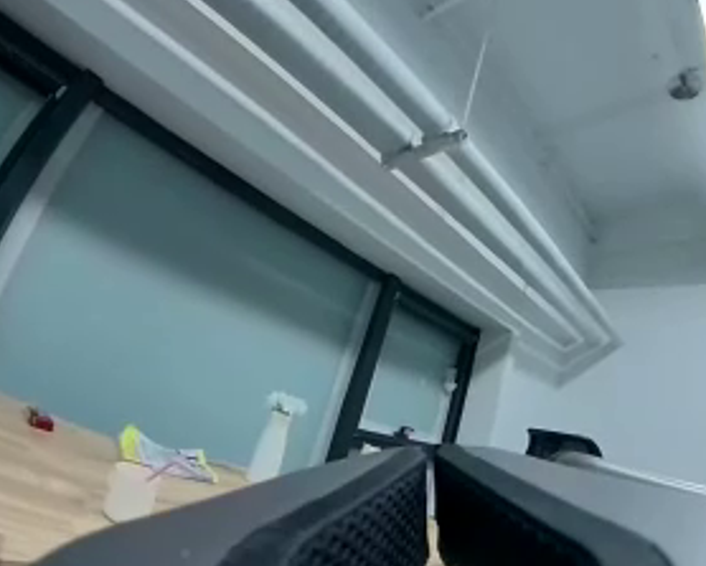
the cup at column 128, row 486 camera range - 1.8 ft
distance to point column 692, row 125 minus distance to point column 113, row 214 - 1.6 ft
point column 493, row 308 camera distance - 7.3 ft
point column 460, row 308 camera depth - 7.2 ft
point column 641, row 189 depth - 8.2 ft
d(point column 201, row 19, the cup at column 128, row 486) - 4.2 ft
